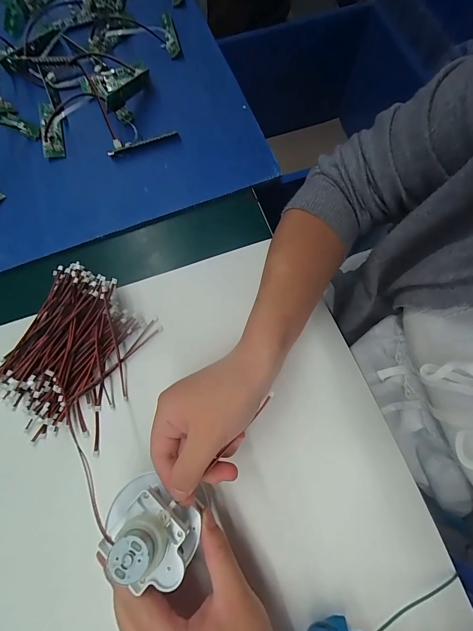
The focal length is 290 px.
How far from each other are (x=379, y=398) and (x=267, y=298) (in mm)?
205

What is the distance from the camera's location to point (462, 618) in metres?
0.235

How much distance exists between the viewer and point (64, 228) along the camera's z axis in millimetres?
332

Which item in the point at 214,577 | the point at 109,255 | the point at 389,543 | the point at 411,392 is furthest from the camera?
the point at 109,255

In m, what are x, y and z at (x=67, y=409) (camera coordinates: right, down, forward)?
(-0.153, 0.086, 0.273)

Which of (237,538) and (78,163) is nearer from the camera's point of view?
(237,538)

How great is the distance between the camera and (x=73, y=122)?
36.4 centimetres

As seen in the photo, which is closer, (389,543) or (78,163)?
(389,543)

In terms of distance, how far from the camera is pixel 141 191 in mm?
335

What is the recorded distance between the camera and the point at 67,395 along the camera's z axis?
272 mm

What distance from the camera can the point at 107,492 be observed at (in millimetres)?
258

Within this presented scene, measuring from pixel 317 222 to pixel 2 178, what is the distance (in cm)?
36.2

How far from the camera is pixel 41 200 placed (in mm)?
344

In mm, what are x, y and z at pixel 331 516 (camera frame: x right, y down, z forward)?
(87, 181, 258)

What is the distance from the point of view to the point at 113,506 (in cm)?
22.3

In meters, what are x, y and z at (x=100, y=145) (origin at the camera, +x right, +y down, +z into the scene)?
(-0.159, -0.201, 0.349)

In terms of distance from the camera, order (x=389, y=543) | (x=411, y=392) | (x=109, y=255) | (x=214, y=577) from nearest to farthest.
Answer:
(x=214, y=577)
(x=389, y=543)
(x=411, y=392)
(x=109, y=255)

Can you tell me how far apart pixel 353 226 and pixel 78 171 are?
319 millimetres

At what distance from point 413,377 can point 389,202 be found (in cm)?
17.3

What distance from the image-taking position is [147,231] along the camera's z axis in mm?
330

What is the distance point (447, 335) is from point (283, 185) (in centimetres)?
42.7

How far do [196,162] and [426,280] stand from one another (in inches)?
11.03
